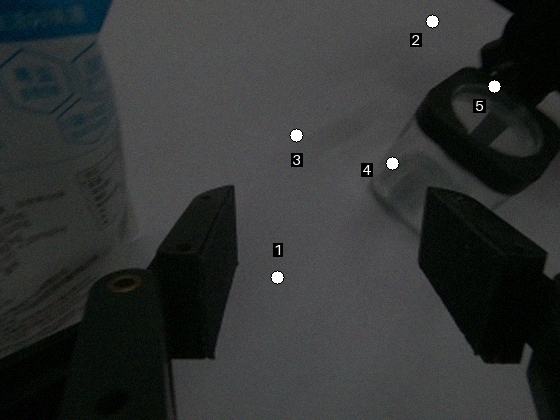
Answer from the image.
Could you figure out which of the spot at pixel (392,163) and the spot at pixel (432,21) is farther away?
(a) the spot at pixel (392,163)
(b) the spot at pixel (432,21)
(b) the spot at pixel (432,21)

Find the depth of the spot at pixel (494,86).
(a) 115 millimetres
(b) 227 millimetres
(b) 227 millimetres

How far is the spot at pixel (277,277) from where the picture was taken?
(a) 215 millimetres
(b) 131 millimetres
(a) 215 millimetres

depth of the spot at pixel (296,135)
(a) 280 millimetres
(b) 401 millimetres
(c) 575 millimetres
(a) 280 millimetres

